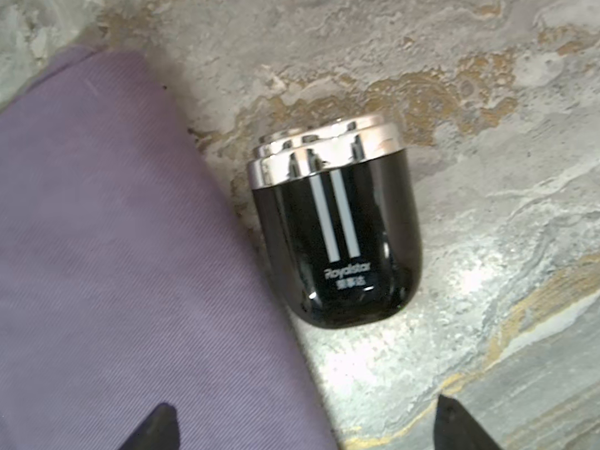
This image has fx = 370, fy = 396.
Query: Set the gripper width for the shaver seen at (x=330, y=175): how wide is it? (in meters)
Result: 0.055 meters
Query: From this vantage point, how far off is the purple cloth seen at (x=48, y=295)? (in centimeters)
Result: 15.8 centimeters
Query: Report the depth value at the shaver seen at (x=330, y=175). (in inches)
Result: 4.8 inches
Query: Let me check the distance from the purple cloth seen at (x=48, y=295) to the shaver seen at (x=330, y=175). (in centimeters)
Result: 12.9 centimeters
